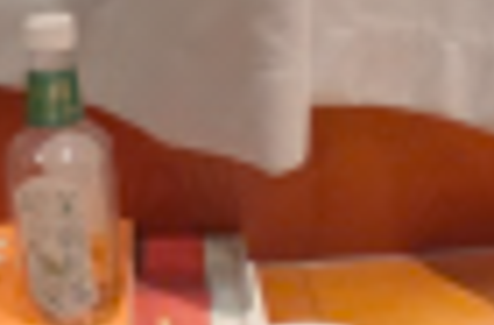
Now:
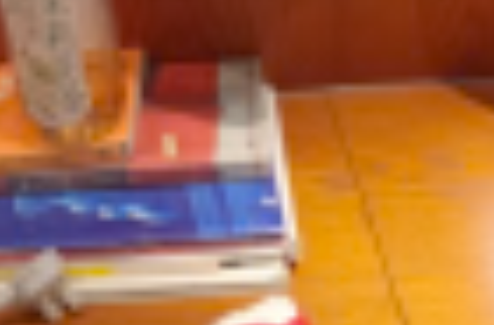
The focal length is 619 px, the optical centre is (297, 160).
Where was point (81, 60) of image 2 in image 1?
[88, 256]
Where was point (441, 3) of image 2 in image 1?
[414, 185]
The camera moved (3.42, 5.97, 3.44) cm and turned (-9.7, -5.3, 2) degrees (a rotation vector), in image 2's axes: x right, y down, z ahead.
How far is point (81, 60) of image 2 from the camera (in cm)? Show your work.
Match in image 1: (88, 256)
Lens distortion: too large to triangulate
Depth ≈ 34.0 cm
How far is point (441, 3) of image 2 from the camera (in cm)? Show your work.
Match in image 1: (414, 185)
Lens distortion: too large to triangulate
Depth ≈ 51.0 cm
